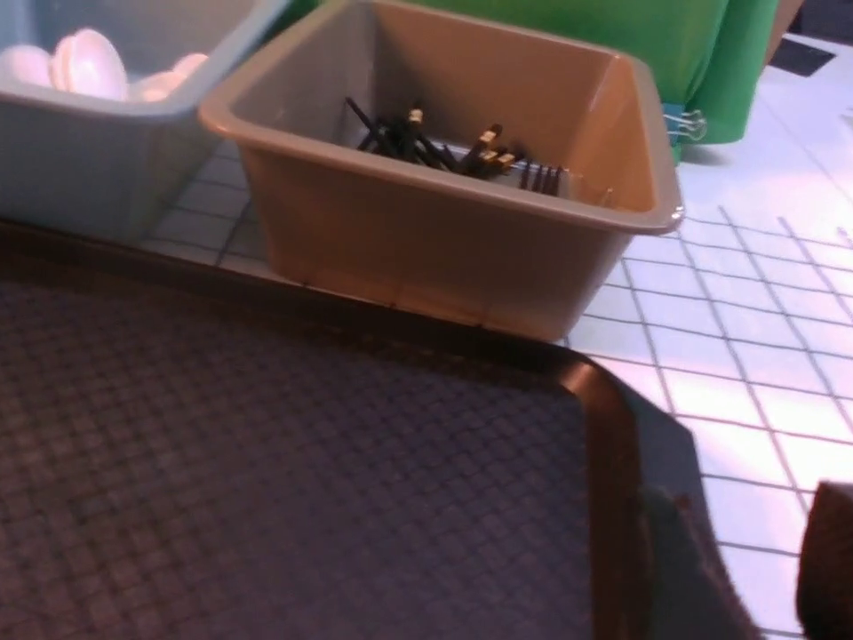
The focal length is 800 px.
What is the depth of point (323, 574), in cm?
27.1
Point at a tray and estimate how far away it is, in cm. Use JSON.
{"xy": [198, 452], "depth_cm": 30.7}
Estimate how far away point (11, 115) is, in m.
0.35
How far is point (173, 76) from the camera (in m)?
0.54
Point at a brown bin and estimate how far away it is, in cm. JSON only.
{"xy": [466, 250], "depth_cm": 38.1}
